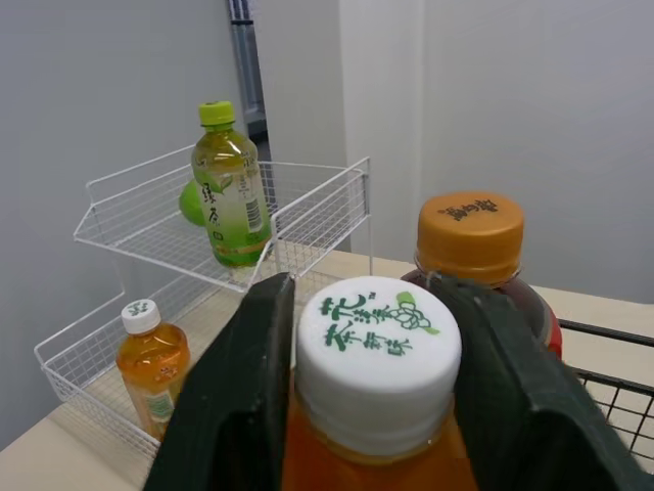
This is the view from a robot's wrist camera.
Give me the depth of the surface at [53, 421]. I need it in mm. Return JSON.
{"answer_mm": 450}
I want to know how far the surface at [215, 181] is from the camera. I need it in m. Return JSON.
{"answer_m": 0.365}
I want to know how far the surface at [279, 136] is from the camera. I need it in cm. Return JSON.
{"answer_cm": 90.2}
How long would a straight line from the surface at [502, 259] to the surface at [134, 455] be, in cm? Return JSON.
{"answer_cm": 43.0}
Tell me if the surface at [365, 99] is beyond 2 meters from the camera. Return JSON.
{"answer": false}
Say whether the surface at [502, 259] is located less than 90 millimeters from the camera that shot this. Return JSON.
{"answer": false}
